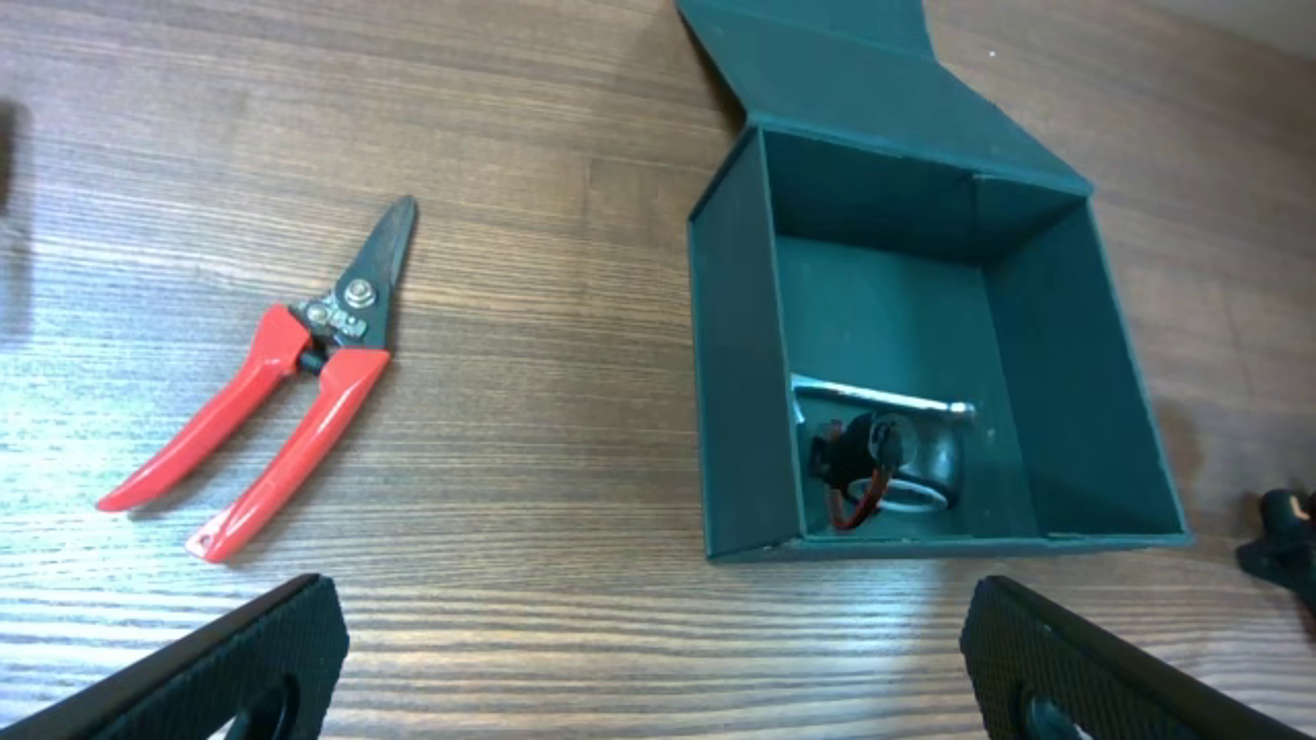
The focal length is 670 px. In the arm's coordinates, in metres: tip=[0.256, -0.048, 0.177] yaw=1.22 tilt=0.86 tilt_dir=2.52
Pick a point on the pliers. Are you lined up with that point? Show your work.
Pliers: pixel (321, 336)
Going straight down, the gripper lands at: (512, 618)
Offset right in the image ≈ -0.087 m
Offset up in the image ≈ 0.106 m
Image right, in the arm's axes = (cos(yaw), sin(yaw)) = (cos(1.22), sin(1.22)) = (0.344, 0.939)
Image up, in the arm's axes = (-sin(yaw), cos(yaw)) = (-0.939, 0.344)
Move = offset right × image right + offset up × image up = -0.087 × (0.344, 0.939) + 0.106 × (-0.939, 0.344) = (-0.129, -0.045) m
New position = tip + move = (0.256, -0.048) + (-0.129, -0.045) = (0.127, -0.093) m
Length of the move = √((-0.129)² + (-0.045)²) = 0.137 m
Lined up (within 0.02 m)? 0.137 ≥ 0.02, so no
